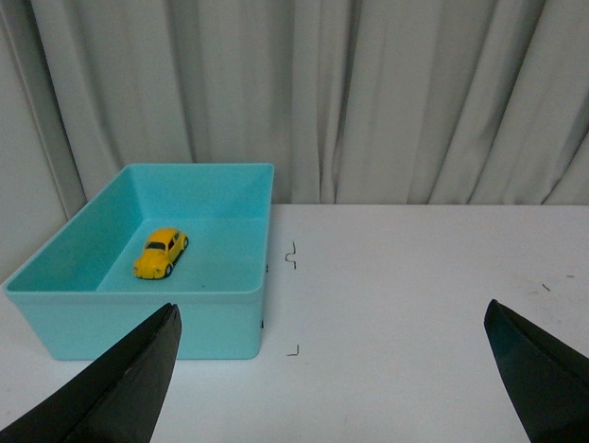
As far as I can tell, the small glossy yellow beetle toy at 161,253 is 488 mm from the camera.
Compared with the plain white tabletop at 416,307, the open turquoise plastic bin at 246,188 is farther from the lens by 136 mm.
The picture puts point 194,363 at a depth of 393 mm.
